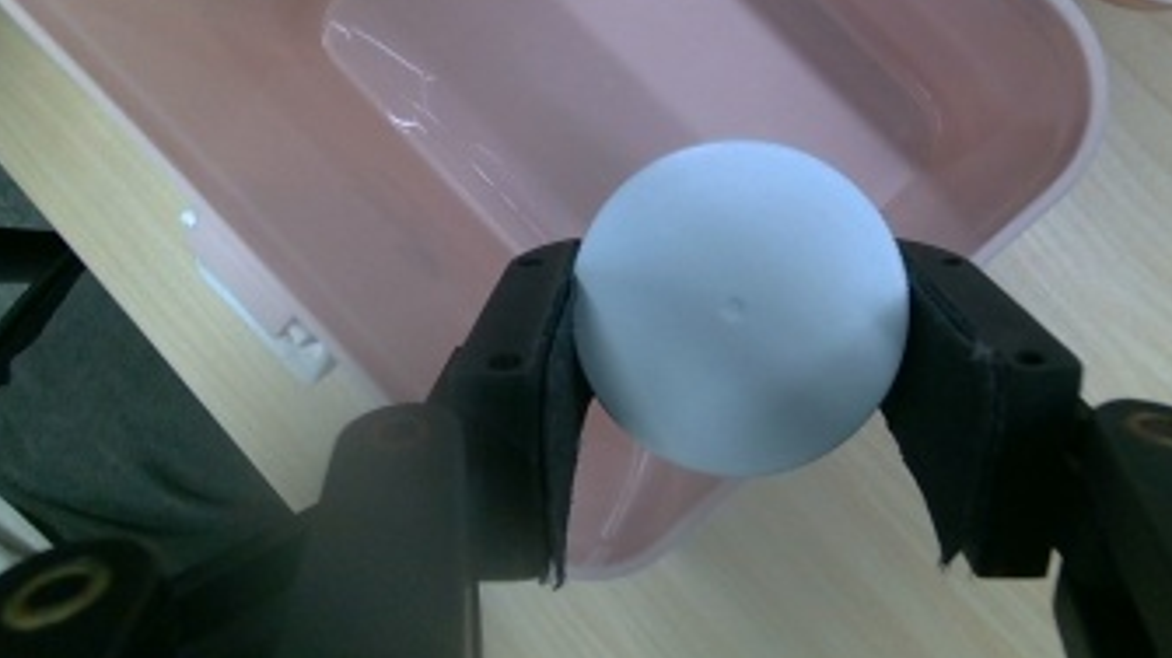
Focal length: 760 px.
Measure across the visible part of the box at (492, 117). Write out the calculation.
Real span ≈ 20.9 cm
Endpoints: (124, 117), (1103, 117)
Span in pixels = 1103 - 124 = 979 px
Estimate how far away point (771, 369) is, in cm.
8.8
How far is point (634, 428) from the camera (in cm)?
9.1
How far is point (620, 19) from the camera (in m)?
0.278
